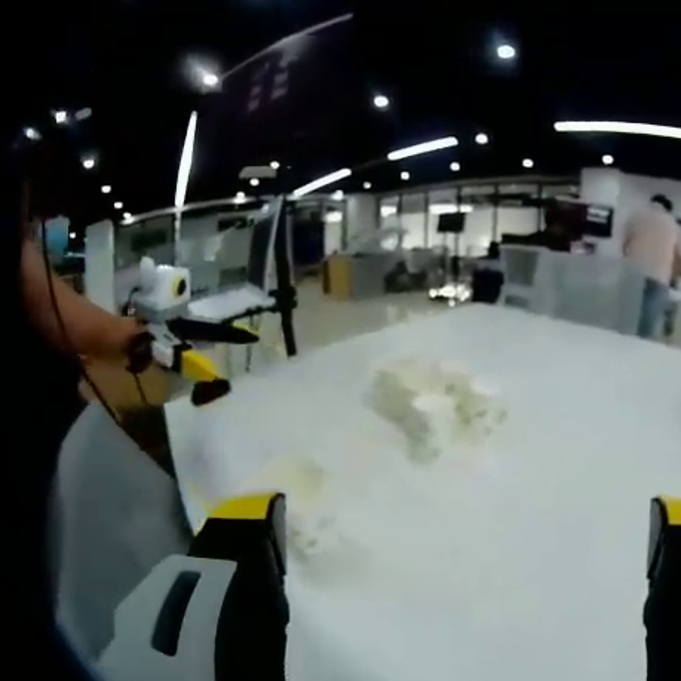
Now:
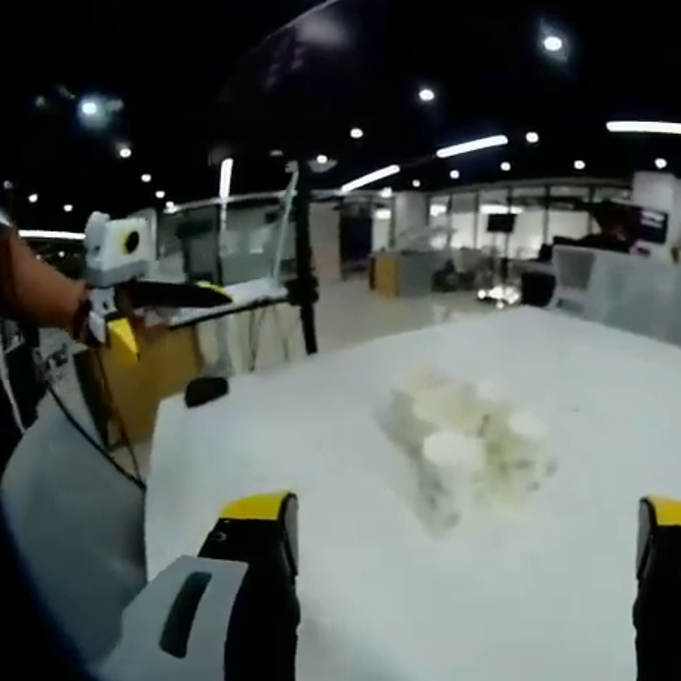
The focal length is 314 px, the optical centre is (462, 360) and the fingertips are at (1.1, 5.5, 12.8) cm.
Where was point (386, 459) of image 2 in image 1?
[372, 443]
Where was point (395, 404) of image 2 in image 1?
[376, 395]
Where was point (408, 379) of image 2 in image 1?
[385, 373]
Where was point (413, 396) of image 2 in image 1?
[391, 388]
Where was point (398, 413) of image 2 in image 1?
[379, 403]
